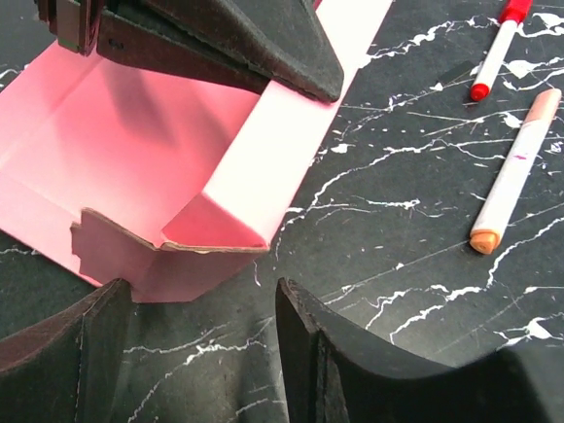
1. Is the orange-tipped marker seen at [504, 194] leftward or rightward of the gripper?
right
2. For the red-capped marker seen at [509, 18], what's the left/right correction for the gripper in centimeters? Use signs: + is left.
-19.7
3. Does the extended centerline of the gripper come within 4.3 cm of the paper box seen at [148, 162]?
yes
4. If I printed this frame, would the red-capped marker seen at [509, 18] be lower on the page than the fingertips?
no
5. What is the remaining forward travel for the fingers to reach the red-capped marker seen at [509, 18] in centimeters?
19.8
